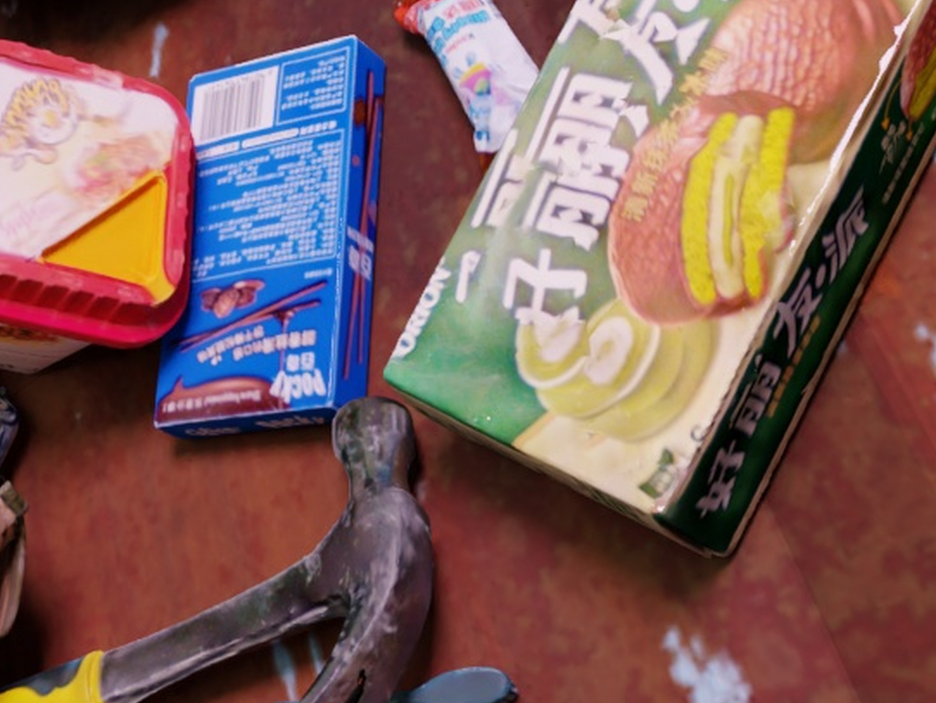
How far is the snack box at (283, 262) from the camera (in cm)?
63.6
